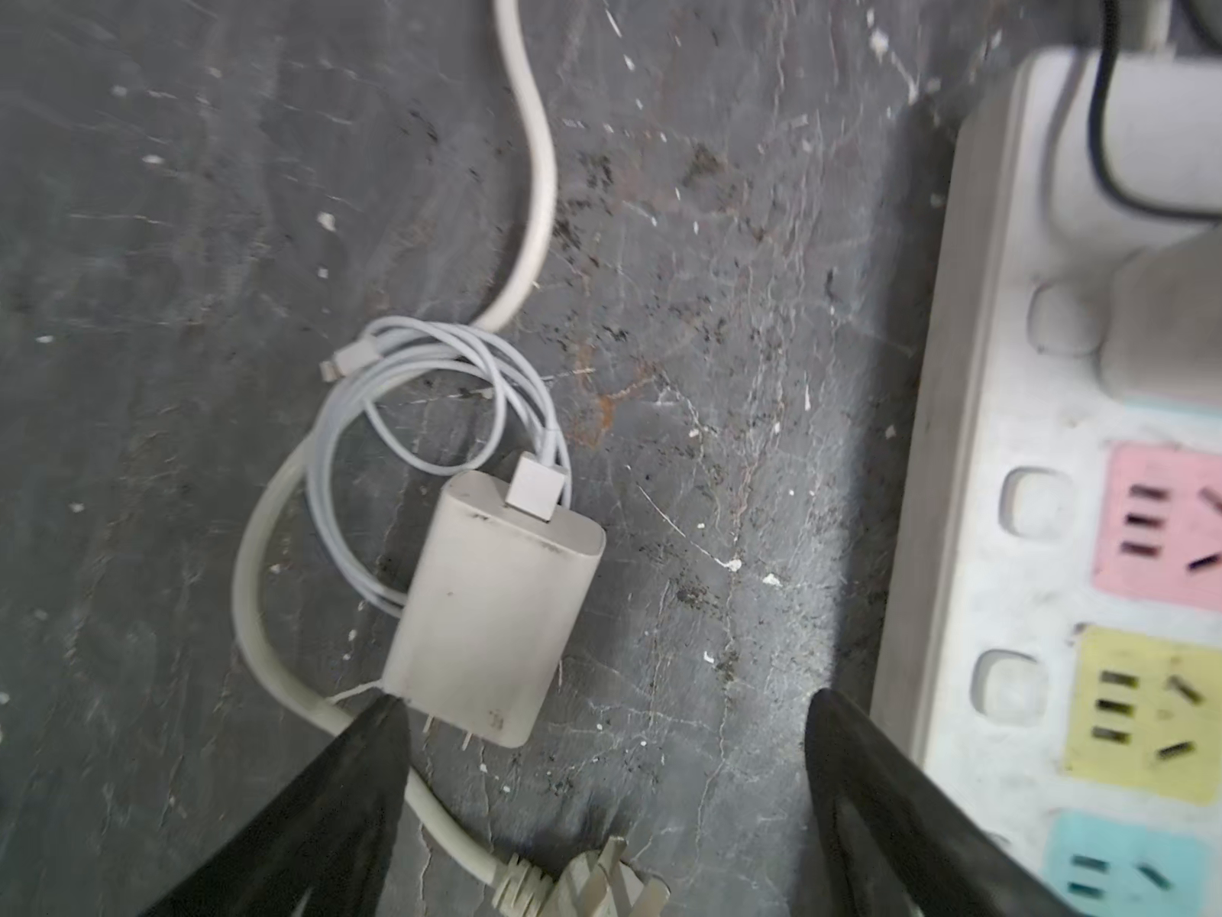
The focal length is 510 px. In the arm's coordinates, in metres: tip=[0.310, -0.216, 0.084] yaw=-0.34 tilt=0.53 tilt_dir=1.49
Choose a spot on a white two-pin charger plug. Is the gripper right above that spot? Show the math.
White two-pin charger plug: pixel (493, 605)
Going straight down, the gripper lands at: (635, 613)
Offset right in the picture ≈ -0.036 m
Offset up in the picture ≈ 0.009 m
Picture right, in the arm's axes = (cos(yaw), sin(yaw)) = (cos(-0.34), sin(-0.34)) = (0.943, -0.333)
Picture up, in the arm's axes = (-sin(yaw), cos(yaw)) = (0.333, 0.943)
Move = offset right × picture right + offset up × picture up = -0.036 × (0.943, -0.333) + 0.009 × (0.333, 0.943) = (-0.031, 0.020) m
New position = tip + move = (0.310, -0.216) + (-0.031, 0.020) = (0.279, -0.196) m
Distance to move = √((-0.031)² + 0.020²) = 0.037 m
Lined up (within 0.02 m)? 0.037 ≥ 0.02, so no
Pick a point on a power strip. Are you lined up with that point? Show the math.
Power strip: pixel (939, 507)
Going straight down, the gripper lands at: (635, 613)
Offset right in the picture ≈ 0.080 m
Offset up in the picture ≈ 0.035 m
Picture right, in the arm's axes = (cos(yaw), sin(yaw)) = (cos(-0.34), sin(-0.34)) = (0.943, -0.333)
Picture up, in the arm's axes = (-sin(yaw), cos(yaw)) = (0.333, 0.943)
Move = offset right × picture right + offset up × picture up = 0.080 × (0.943, -0.333) + 0.035 × (0.333, 0.943) = (0.087, 0.006) m
New position = tip + move = (0.310, -0.216) + (0.087, 0.006) = (0.397, -0.210) m
Distance to move = √(0.087² + 0.006²) = 0.087 m
Lined up (within 0.02 m)? 0.087 ≥ 0.02, so no
